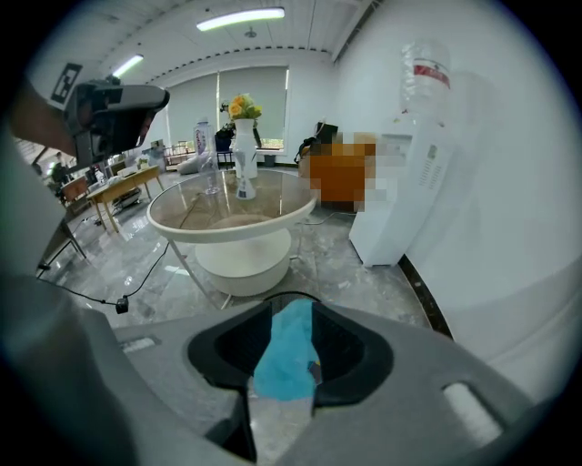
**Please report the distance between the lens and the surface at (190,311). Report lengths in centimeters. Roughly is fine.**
Depth: 51 centimeters.

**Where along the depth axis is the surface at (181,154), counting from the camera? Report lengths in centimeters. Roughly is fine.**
Around 311 centimeters.

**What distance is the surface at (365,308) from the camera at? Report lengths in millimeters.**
It's roughly 594 millimeters from the lens.

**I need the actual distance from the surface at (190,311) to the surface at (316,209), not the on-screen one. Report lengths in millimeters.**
About 1331 millimeters.

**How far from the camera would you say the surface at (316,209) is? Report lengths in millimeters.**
That's 1423 millimeters.

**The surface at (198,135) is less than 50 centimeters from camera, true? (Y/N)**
Y

